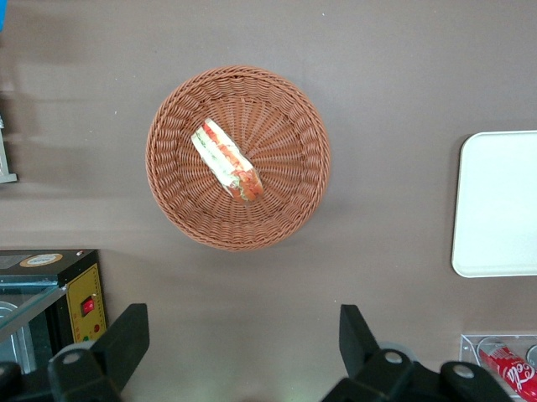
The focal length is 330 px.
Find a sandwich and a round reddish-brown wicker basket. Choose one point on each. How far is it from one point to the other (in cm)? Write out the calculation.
Sandwich: at (227, 158), depth ≈ 46.6 cm
Round reddish-brown wicker basket: at (294, 202), depth ≈ 55.8 cm
Offset in the image plane ≈ 12.0 cm
Depth offset = 55.8 - 46.6 = 9.2 cm
Total distance = √(offset in the image plane² + depth offset²) = √(12.0² + 9.2²) = 15.1 cm
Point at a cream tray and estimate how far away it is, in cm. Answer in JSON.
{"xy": [499, 202], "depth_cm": 57.9}
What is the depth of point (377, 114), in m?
0.552
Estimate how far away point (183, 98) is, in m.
0.505
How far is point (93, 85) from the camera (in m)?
0.547
